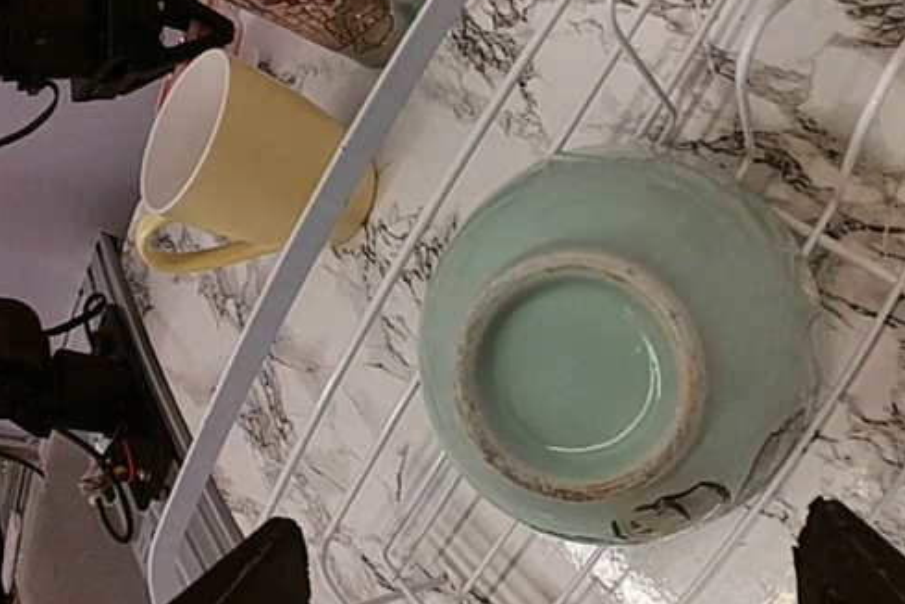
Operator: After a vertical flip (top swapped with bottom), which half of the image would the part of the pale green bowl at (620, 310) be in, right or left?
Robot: right
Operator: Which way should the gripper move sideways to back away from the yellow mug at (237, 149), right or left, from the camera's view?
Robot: right
